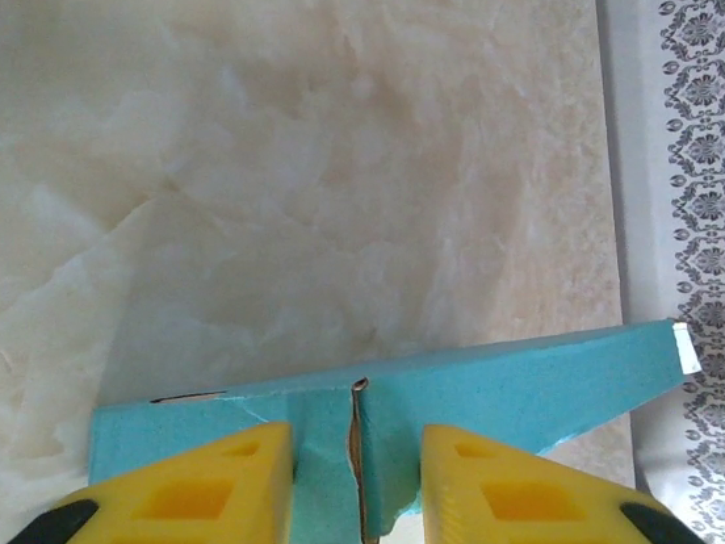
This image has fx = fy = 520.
How far away from the viewer does point x=285, y=523 sit? Roughly is fine. 9 cm
Can you tell how far point x=330, y=197 is from the camera? Roughly is fine. 25 cm
Point x=202, y=442 — depth? Roughly is fine. 12 cm
How far off is the teal wall at x=519, y=389 from whoever took this picture? Roughly is fine. 13 cm
Who is nearer to the camera, point x=335, y=521 or point x=67, y=34? Point x=335, y=521
How far from the camera would you say point x=217, y=400 is? Roughly is fine. 12 cm
Work out how far point x=589, y=275 is from the camera's viewpoint. Roughly is fine. 49 cm
Say how far point x=217, y=400 is from point x=67, y=34. Roughly is fine. 13 cm
